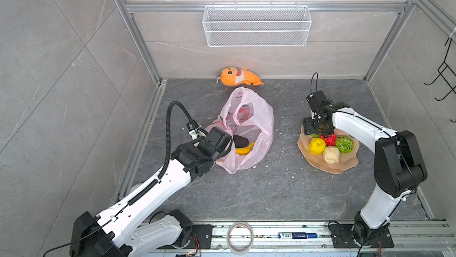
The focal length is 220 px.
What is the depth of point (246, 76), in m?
1.165
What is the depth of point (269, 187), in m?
0.861
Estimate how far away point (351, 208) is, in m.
0.817
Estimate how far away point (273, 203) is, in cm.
82.6
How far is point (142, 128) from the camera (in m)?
1.086
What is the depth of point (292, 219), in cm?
79.3
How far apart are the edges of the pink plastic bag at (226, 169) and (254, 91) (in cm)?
30.6
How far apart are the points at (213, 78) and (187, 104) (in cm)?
21.4
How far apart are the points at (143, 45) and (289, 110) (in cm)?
78.3
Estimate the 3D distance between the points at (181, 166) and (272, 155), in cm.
50.8
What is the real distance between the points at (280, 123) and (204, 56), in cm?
52.4
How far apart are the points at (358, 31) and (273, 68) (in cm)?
44.6
